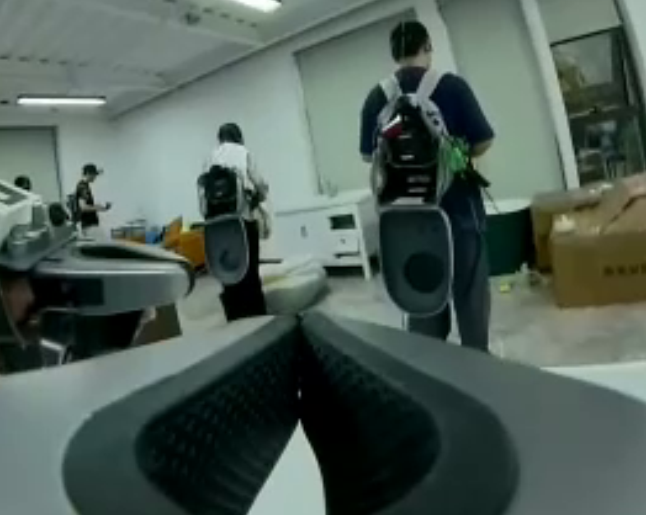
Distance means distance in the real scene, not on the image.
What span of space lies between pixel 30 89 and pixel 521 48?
5.68 meters

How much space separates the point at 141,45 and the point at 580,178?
15.895ft

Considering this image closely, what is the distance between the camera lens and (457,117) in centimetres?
132.0

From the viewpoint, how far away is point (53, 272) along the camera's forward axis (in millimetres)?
231

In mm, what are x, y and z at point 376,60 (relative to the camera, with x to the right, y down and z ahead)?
(580, -2027, 3505)

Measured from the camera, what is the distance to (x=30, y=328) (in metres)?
0.23

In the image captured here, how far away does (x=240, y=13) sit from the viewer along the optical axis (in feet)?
10.69

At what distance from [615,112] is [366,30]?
262.9 cm

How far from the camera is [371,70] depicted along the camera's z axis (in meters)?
3.56

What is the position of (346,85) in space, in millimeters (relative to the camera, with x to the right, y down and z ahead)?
(269, -1851, 3748)

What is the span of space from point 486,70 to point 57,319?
3.75 metres

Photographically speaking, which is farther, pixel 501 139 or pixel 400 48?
pixel 501 139

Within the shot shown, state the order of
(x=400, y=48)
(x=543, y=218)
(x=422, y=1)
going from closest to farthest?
(x=400, y=48) < (x=543, y=218) < (x=422, y=1)

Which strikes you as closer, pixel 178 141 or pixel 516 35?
pixel 516 35

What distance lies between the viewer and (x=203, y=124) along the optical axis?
190.41 inches

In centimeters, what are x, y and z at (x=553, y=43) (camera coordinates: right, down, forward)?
(217.8, -182.2, 273.5)

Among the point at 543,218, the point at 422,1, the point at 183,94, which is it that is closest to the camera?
the point at 543,218

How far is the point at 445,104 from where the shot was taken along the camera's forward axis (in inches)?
51.78

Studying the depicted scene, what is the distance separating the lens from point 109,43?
324.0 centimetres

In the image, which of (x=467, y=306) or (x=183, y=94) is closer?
(x=467, y=306)

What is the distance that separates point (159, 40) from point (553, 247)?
4255 millimetres

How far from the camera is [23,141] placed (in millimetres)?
4383

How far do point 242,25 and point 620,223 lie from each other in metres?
3.87
